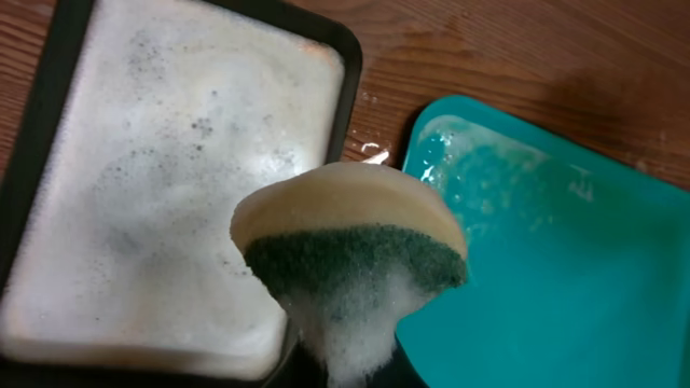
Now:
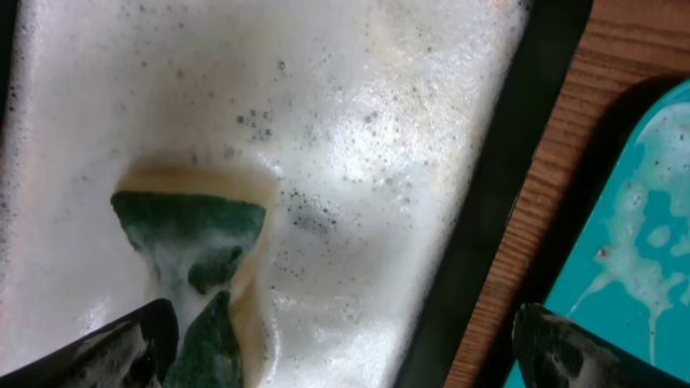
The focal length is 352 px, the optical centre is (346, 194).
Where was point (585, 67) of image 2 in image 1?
[391, 97]
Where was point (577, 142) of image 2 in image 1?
[393, 137]
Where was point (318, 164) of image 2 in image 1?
[238, 145]
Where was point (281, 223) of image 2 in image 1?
[217, 180]
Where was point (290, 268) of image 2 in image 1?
[222, 209]
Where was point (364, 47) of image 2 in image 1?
[260, 84]
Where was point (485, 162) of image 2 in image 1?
[332, 141]
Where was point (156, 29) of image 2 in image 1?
[147, 74]
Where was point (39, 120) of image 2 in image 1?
[75, 120]
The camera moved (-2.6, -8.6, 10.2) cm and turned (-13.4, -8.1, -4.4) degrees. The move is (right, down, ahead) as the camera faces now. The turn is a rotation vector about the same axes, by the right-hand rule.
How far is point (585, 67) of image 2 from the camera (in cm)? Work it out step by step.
In image 1: (391, 97)
Lens distortion: small
With the camera's turn undone = (391, 97) rotated by (13.4, 8.1, 4.4) degrees = (462, 2)
Disparity in x = 462 - 585 = -123 px
Pixels from centre = 462 - 346 = 116 px
Depth = (focal length * move right - pixels from centre * move ahead) / disparity = (352 * (-2.6) - 116 * 10.2) / (-123) = (-915.2 - 1183.2) / (-123) = -2098.4 / (-123) = 17.1 cm
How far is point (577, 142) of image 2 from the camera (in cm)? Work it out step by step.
In image 1: (393, 137)
Lens distortion: small
With the camera's turn undone = (393, 137) rotated by (13.4, 8.1, 4.4) degrees = (458, 50)
Disparity in x = 458 - 577 = -119 px
Pixels from centre = 458 - 346 = 112 px
Depth = (focal length * move right - pixels from centre * move ahead) / disparity = (352 * (-2.6) - 112 * 10.2) / (-119) = (-915.2 - 1142.4) / (-119) = -2057.6 / (-119) = 17.3 cm
